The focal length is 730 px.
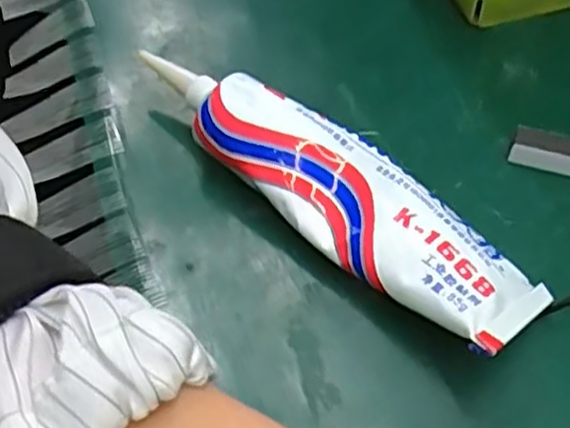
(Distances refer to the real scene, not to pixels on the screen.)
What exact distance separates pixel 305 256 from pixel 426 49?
120 mm

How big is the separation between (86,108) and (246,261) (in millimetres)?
100

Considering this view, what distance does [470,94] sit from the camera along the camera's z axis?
306 millimetres

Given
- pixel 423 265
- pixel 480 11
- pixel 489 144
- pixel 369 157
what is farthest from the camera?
pixel 480 11

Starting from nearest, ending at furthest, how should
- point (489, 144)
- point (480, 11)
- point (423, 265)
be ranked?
1. point (423, 265)
2. point (489, 144)
3. point (480, 11)

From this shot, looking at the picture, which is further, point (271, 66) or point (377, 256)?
point (271, 66)

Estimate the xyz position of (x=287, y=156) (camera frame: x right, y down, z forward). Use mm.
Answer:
(1, -20, 260)

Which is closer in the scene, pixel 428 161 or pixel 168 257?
pixel 168 257

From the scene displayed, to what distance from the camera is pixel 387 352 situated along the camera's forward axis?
0.239 metres

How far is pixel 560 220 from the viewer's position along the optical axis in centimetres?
26.9

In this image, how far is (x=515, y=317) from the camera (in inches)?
8.90

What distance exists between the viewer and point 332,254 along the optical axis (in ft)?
0.811

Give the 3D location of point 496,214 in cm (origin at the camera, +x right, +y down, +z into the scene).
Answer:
(7.9, 0.0, 27.1)

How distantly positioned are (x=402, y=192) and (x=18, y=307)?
14.4cm

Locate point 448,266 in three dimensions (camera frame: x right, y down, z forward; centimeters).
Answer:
(5.2, 1.7, 23.0)

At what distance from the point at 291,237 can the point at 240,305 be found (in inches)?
1.33

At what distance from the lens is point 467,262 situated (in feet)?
0.763

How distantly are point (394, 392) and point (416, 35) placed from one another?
0.170 meters

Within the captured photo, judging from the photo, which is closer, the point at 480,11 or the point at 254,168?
the point at 254,168

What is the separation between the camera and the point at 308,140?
0.260m

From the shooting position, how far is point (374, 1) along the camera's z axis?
0.338 m

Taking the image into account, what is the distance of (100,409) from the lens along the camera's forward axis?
12.2 centimetres

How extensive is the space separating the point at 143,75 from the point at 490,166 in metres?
0.149
